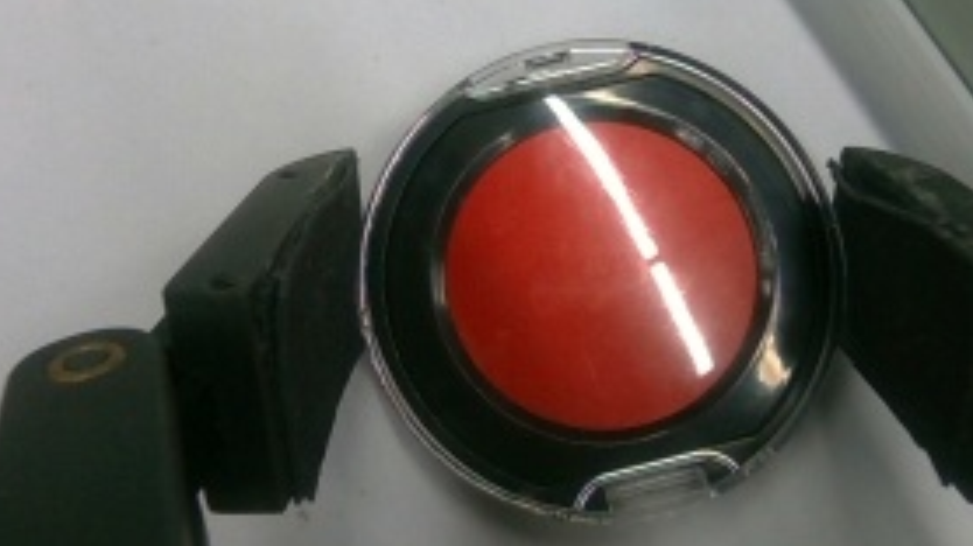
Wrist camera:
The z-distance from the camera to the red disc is 8.4 centimeters.
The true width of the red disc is 3.4 centimeters.
